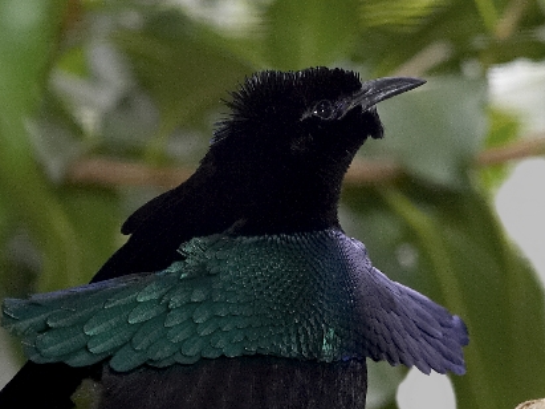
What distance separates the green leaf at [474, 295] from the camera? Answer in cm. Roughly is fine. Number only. 74
